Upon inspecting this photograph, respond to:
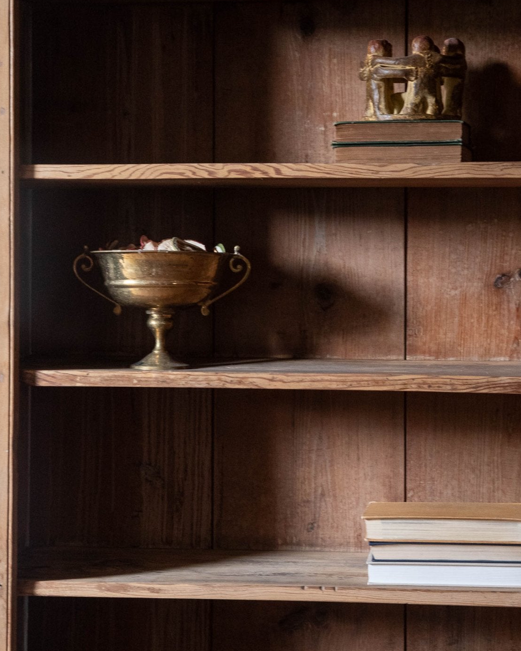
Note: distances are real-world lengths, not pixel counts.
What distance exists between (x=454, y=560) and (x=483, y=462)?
279 mm

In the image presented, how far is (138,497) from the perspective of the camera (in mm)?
1822

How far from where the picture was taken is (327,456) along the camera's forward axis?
1.78 m

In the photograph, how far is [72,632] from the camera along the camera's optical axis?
1832mm

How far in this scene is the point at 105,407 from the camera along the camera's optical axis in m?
1.83

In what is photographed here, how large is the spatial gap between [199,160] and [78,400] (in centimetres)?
52

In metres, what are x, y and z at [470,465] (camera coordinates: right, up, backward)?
(0.39, -0.26, -1.74)

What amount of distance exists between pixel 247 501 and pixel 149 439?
23 cm

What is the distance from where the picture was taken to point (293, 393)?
179 centimetres

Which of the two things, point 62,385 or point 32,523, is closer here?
point 62,385

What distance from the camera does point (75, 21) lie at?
1.81 meters

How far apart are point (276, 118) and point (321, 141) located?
0.10 meters

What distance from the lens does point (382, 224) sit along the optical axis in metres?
1.76

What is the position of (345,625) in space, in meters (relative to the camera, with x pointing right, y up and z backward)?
(0.16, -0.57, -1.78)

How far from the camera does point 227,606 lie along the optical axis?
1.81 metres

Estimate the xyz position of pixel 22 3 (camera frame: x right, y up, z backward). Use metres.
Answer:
(-0.44, 0.60, -1.74)

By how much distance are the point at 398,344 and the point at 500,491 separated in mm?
333

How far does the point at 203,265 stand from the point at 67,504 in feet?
1.92

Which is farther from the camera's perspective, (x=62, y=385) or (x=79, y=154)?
(x=79, y=154)

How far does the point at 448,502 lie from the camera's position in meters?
1.63
